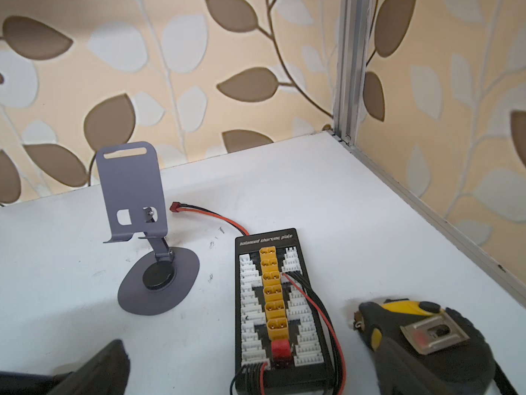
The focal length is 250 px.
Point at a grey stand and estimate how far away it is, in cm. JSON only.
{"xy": [159, 279], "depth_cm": 26.0}
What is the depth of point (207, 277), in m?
0.26
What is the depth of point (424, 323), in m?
0.16
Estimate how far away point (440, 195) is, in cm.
34.3
